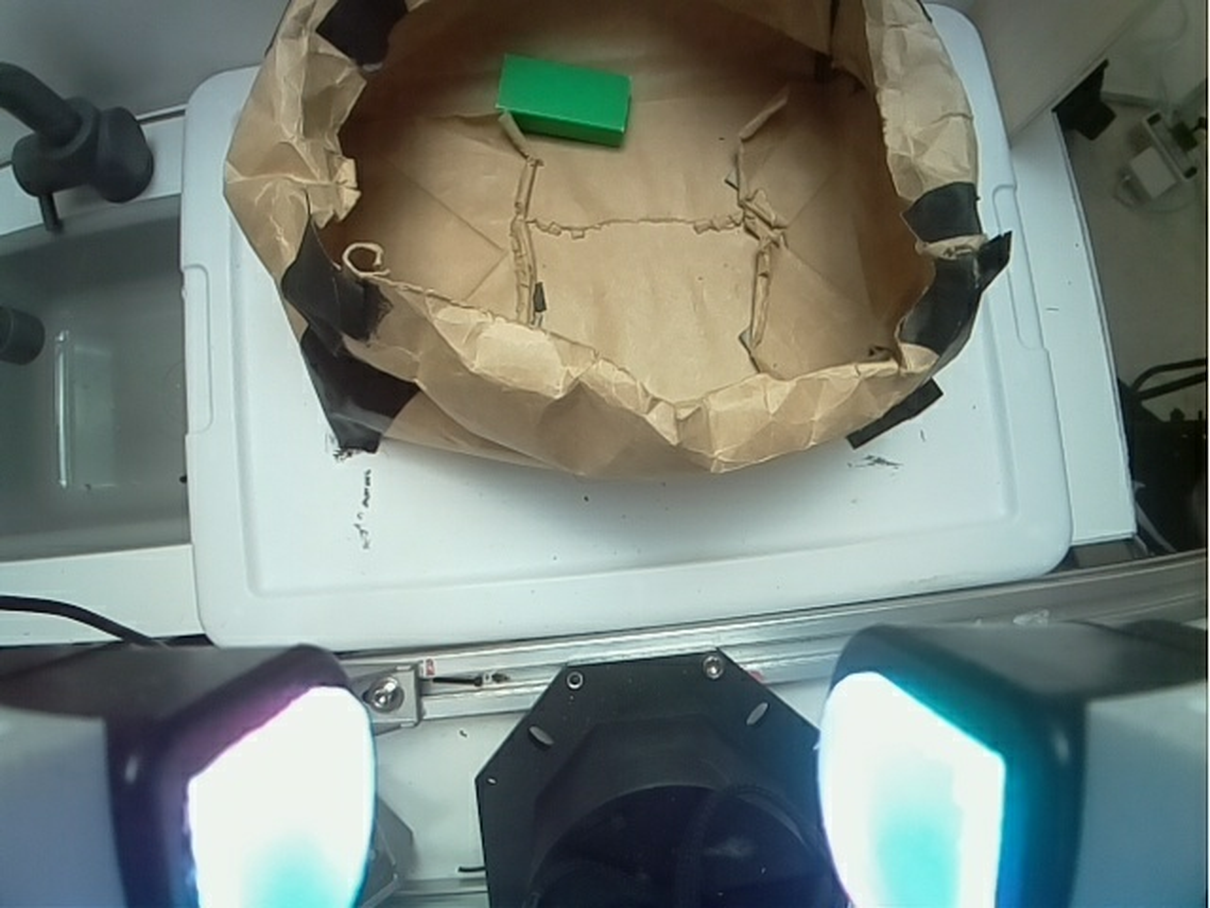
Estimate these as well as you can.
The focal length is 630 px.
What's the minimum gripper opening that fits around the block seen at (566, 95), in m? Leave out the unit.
0.036
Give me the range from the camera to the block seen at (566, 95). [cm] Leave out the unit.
28.9
